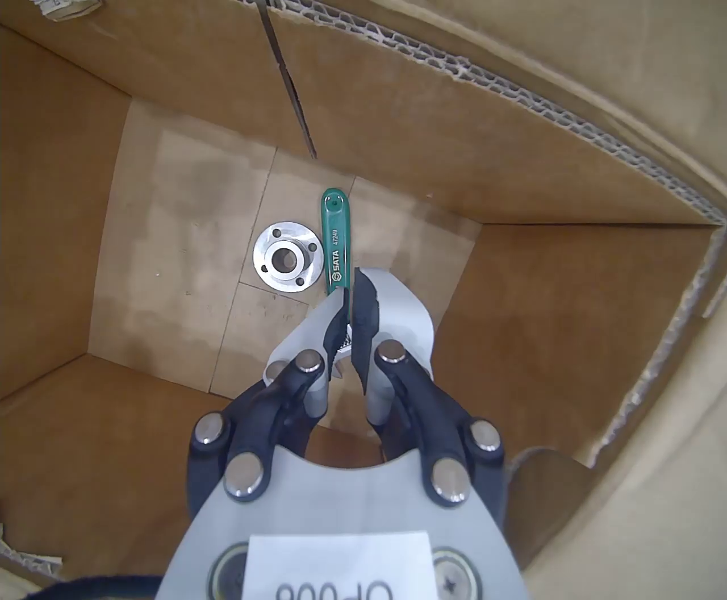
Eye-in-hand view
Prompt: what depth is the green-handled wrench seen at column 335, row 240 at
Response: 211mm

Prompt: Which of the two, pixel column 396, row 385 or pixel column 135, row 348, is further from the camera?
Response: pixel column 135, row 348

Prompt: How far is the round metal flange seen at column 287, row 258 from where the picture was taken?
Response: 224mm

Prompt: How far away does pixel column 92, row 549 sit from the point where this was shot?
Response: 116mm

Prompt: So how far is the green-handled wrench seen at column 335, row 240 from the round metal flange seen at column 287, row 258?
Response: 44mm

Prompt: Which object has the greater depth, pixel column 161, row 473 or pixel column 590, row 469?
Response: pixel column 161, row 473

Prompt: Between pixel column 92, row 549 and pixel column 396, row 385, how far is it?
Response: 177mm

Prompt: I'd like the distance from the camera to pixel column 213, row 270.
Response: 225mm

